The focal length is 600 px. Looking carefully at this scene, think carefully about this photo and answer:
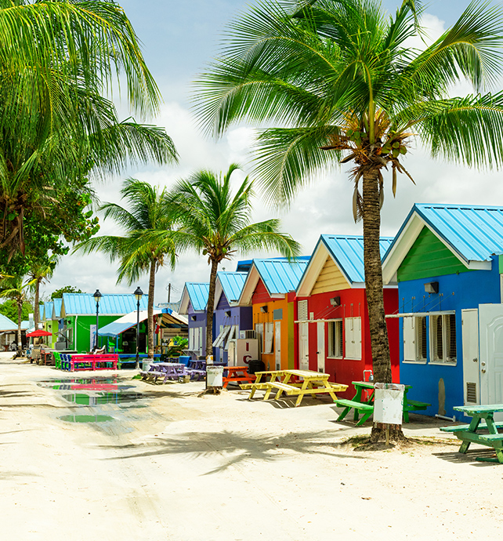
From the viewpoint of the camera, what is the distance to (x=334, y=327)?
59.3 feet

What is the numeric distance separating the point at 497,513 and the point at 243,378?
1561 centimetres

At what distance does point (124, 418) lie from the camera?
1356 cm

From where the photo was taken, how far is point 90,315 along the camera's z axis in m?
44.9

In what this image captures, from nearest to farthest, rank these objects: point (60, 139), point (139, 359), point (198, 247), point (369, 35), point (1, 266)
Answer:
point (369, 35) < point (60, 139) < point (1, 266) < point (198, 247) < point (139, 359)

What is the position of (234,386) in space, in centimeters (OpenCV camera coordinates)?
(-62, 430, 2223)

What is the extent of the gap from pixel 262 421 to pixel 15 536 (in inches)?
327

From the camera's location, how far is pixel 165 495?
6.85 m

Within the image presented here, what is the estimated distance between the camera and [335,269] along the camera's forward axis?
58.4 ft

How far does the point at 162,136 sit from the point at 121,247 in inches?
504

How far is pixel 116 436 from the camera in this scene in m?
11.1

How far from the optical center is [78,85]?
9.23 m

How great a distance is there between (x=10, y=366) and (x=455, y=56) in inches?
1353

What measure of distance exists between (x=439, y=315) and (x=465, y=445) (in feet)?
15.0

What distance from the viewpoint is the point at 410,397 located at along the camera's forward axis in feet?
45.9

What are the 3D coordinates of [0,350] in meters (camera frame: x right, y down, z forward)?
(-30.24, 9.67, 72.44)

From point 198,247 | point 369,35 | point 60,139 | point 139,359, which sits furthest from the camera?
point 139,359

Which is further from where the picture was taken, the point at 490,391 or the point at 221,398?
the point at 221,398

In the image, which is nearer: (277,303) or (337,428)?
(337,428)

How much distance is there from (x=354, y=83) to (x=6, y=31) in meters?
5.16

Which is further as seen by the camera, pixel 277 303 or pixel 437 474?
pixel 277 303

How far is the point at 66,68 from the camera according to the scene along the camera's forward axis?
7414mm

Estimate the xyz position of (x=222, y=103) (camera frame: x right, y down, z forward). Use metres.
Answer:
(-0.49, -2.84, 10.23)
